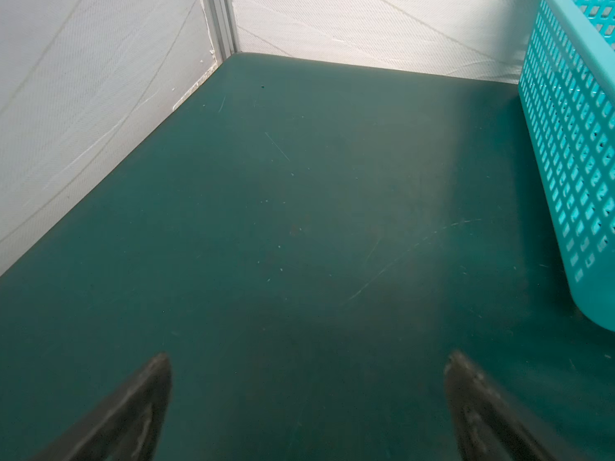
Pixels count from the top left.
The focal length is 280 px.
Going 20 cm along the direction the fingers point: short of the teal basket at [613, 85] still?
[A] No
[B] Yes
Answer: A
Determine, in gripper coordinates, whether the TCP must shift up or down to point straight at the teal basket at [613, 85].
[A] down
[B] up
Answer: B
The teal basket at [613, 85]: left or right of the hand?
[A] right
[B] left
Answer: A
